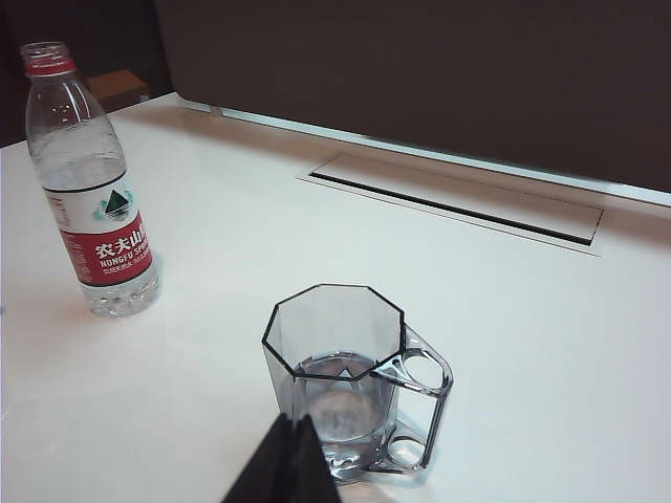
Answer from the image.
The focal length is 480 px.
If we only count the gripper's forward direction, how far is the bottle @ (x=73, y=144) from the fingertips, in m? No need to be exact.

That'd be 0.27 metres.

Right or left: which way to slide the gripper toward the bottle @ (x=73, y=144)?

Left for the bottle @ (x=73, y=144).

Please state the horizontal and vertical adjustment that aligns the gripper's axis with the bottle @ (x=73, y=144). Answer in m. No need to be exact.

You'd move 0.19 metres left and 0.03 metres down.

